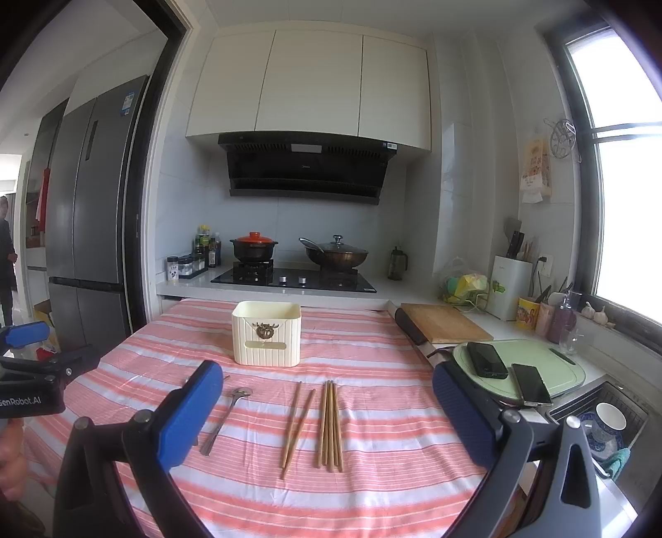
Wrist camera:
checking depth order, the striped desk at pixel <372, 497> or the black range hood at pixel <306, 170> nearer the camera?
The striped desk.
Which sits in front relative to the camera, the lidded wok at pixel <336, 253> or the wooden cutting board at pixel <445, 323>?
The wooden cutting board.
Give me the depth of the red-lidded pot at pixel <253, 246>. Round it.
Roughly 47 inches.
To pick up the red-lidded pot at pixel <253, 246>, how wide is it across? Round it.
Roughly 8 inches.
